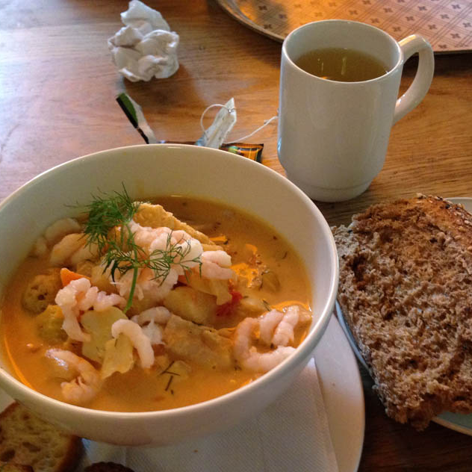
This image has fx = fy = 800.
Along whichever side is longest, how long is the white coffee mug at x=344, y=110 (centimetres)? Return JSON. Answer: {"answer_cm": 10.3}
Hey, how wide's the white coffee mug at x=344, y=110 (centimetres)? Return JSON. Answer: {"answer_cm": 6.9}
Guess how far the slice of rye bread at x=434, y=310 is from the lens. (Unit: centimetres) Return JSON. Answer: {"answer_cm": 39.5}
